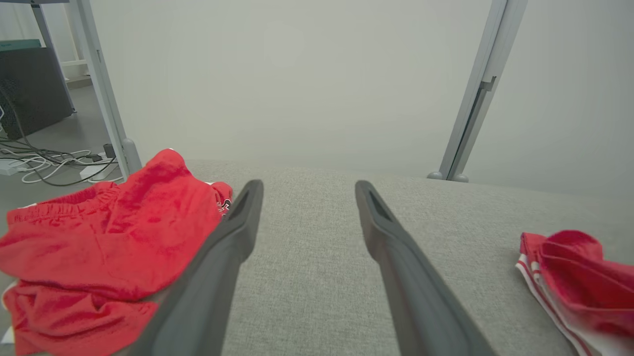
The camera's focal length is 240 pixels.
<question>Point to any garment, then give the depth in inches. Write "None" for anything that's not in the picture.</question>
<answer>(x=569, y=267), 7 in</answer>
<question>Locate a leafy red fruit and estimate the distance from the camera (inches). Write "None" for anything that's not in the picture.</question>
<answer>None</answer>
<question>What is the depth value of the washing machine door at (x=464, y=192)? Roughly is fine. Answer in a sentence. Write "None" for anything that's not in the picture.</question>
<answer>None</answer>
